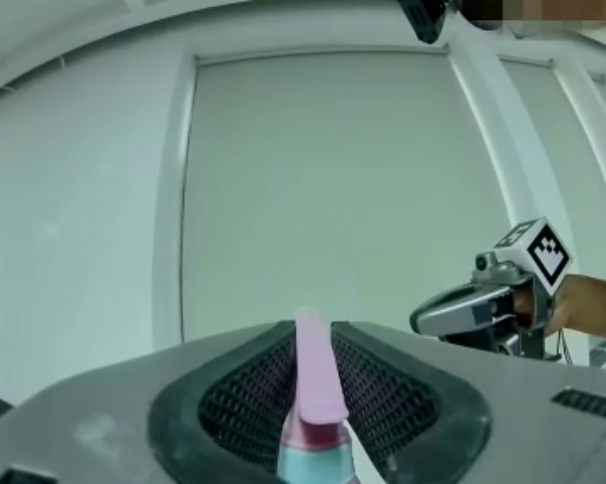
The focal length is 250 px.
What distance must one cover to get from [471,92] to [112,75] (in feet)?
6.69

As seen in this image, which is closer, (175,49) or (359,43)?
(175,49)

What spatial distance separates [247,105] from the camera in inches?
45.80

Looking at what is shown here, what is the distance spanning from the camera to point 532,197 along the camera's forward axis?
35.10 inches

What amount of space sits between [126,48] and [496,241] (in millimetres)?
2285

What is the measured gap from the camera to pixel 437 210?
105.9cm

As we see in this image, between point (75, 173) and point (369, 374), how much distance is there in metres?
1.45

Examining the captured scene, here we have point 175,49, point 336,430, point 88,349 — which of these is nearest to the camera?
point 336,430

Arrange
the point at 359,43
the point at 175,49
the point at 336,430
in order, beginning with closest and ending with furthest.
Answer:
1. the point at 336,430
2. the point at 175,49
3. the point at 359,43

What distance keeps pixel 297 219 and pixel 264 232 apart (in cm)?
14.7

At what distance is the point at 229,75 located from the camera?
1.20 meters

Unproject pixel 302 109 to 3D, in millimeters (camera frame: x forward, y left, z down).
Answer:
(1150, 5, -655)

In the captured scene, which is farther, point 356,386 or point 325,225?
point 325,225

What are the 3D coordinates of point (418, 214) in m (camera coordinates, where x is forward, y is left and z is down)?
(1.059, -0.510, -0.113)

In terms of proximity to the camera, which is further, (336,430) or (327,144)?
(327,144)

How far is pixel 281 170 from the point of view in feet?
3.62

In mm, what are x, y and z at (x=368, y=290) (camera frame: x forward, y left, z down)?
(1021, -261, 198)

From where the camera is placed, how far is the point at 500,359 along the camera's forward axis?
6.9 centimetres

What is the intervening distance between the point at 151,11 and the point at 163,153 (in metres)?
0.87

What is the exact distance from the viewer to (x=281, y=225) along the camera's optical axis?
1.07 m

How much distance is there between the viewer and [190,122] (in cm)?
115.6

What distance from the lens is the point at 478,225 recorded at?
1.04m

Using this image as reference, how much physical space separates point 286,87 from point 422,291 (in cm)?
118.4
